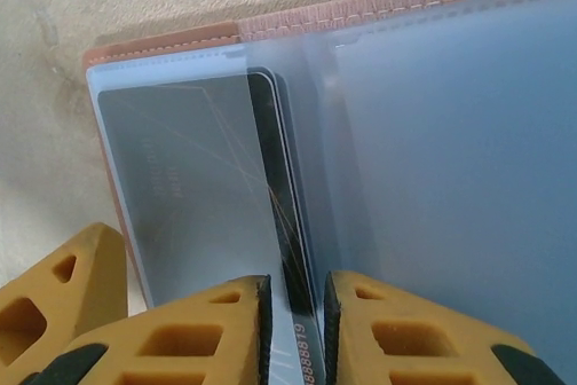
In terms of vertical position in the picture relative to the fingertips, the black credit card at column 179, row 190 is further up.
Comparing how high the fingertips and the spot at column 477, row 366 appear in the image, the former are higher.
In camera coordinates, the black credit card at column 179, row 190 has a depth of 0.108 m.
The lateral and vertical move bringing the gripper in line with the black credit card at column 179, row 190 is 0.029 m left and 0.011 m up.
